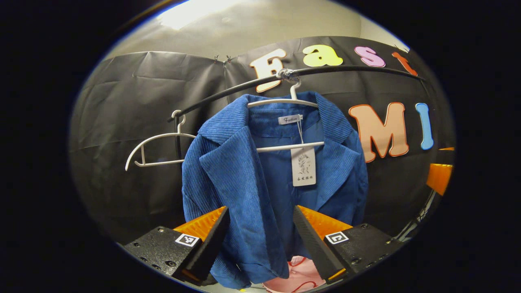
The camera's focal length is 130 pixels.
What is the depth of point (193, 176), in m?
0.151
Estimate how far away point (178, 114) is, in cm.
34.8
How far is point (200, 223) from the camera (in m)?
0.091
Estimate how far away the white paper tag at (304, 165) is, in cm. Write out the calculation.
Physical size: about 4.6 cm
Opposite edges: (291, 167), (315, 165)
Size in the image = sqrt((315 - 291)^2 + (167 - 165)^2) = 24 px
Distance from the camera = focal length * physical size / size in the image = 130 * 4.6 / 24 = 24.9 cm
